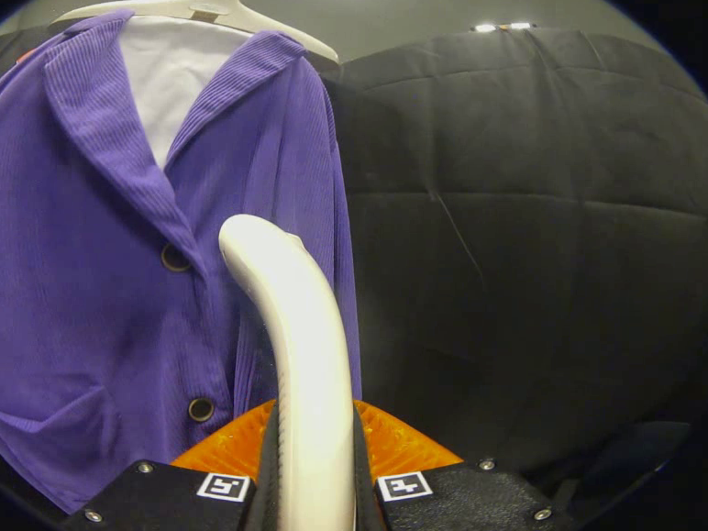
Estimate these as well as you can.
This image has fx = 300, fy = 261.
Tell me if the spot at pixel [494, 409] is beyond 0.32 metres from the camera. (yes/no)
yes
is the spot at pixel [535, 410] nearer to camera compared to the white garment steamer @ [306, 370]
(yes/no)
no
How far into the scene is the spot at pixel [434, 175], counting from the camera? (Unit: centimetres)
~60.7 centimetres
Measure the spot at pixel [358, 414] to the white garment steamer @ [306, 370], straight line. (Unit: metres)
~0.032 metres
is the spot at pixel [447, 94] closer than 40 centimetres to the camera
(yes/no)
no
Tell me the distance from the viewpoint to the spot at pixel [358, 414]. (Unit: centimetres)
~11.3 centimetres
